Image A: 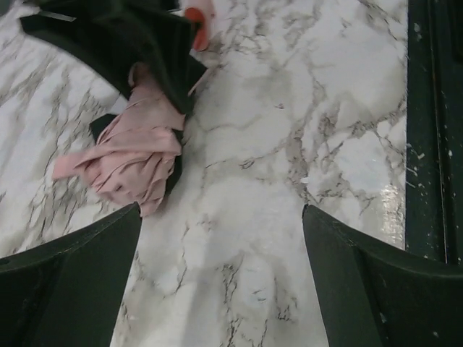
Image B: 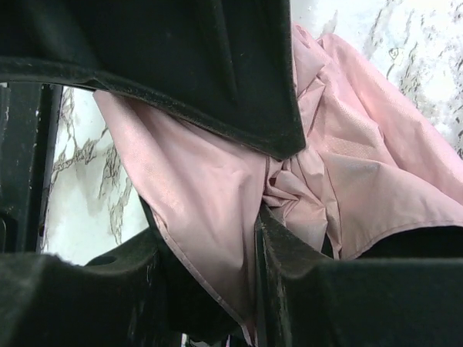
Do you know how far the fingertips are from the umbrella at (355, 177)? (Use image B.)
6.3 cm from the fingertips.
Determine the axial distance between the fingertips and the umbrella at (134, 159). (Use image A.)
5.8 cm ahead.
